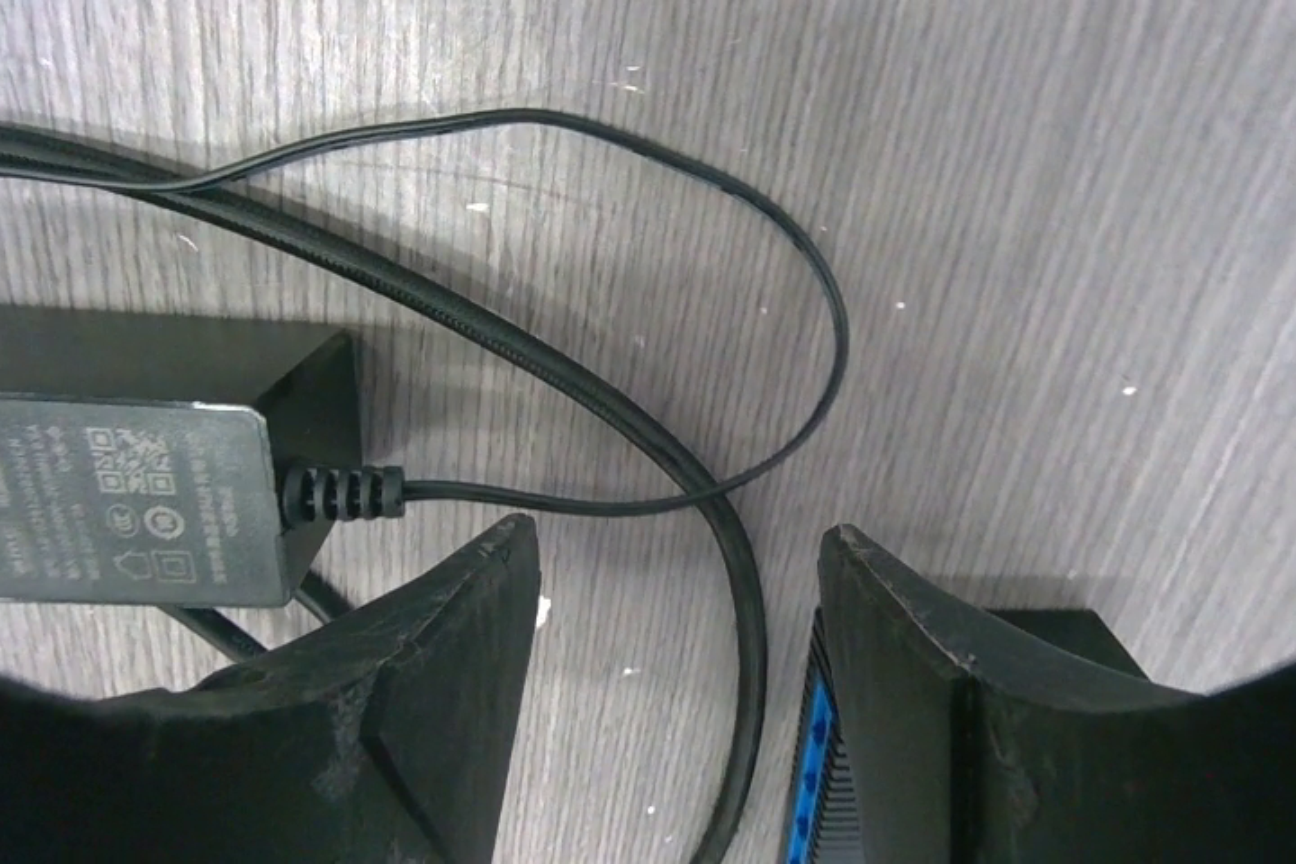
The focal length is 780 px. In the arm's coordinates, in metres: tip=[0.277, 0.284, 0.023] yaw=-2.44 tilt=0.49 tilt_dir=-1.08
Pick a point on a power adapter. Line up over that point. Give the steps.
Power adapter: pixel (101, 495)
Spot straight below the gripper: (673, 518)
Error right in the image: about -0.081 m
Error up in the image: about 0.027 m
Image right, in the arm's axes = (cos(yaw), sin(yaw)) = (cos(-2.44), sin(-2.44)) = (-0.764, -0.645)
Image up, in the arm's axes = (-sin(yaw), cos(yaw)) = (0.645, -0.764)
Move = error right * image right + error up * image up = -0.081 * (-0.764, -0.645) + 0.027 * (0.645, -0.764) = (0.079, 0.032) m
Goal = tip + move = (0.277, 0.284) + (0.079, 0.032) = (0.356, 0.316) m
Distance to move = sqrt(0.079^2 + 0.032^2) = 0.085 m
Lined up to begin with (within 0.02 m)? 0.085 >= 0.02, so no
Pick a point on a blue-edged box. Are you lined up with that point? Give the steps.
Blue-edged box: pixel (810, 756)
Spot straight below the gripper: (673, 518)
Error right in the image: about 0.030 m
Error up in the image: about -0.059 m
Image right, in the arm's axes = (cos(yaw), sin(yaw)) = (cos(-2.44), sin(-2.44)) = (-0.764, -0.645)
Image up, in the arm's axes = (-sin(yaw), cos(yaw)) = (0.645, -0.764)
Move = error right * image right + error up * image up = 0.030 * (-0.764, -0.645) + (-0.059) * (0.645, -0.764) = (-0.061, 0.026) m
Goal = tip + move = (0.277, 0.284) + (-0.061, 0.026) = (0.216, 0.310) m
Distance to move = sqrt((-0.061)^2 + 0.026^2) = 0.066 m
Lined up (within 0.02 m)? 0.066 >= 0.02, so no
